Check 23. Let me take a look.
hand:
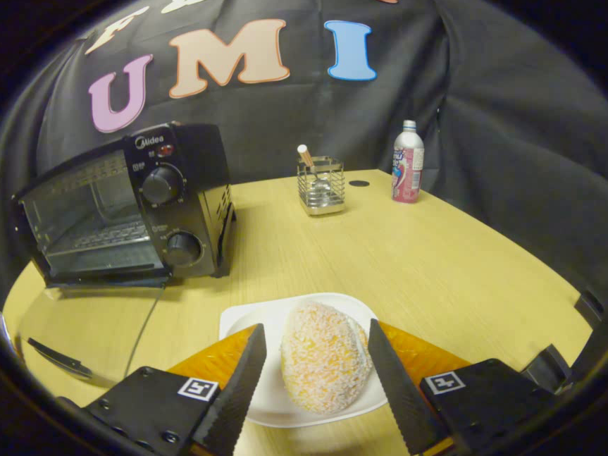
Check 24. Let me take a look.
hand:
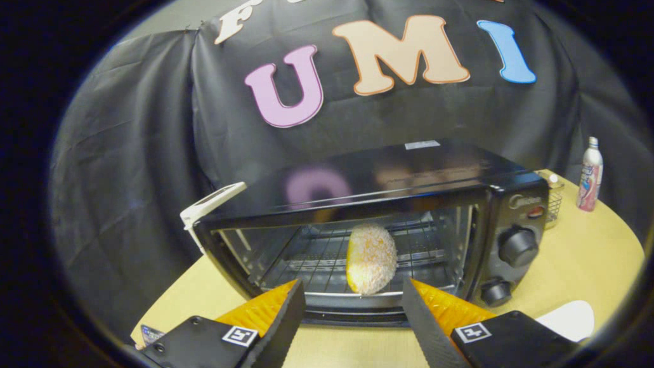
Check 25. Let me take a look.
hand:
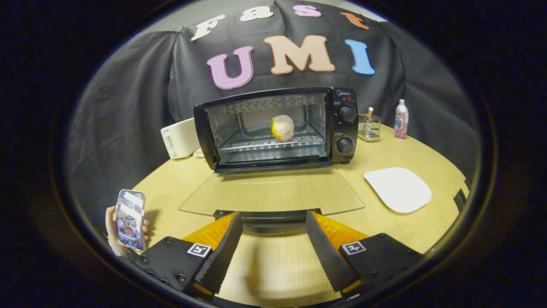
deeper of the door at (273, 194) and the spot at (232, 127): The spot at (232, 127).
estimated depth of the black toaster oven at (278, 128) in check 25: 27 cm.
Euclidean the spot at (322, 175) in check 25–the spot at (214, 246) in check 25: 27 cm.
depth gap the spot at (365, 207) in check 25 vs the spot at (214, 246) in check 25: 12 cm.
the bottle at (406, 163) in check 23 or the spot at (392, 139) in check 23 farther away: The spot at (392, 139) in check 23.
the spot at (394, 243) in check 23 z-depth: 32 cm.
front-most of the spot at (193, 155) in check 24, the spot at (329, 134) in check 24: The spot at (329, 134) in check 24.
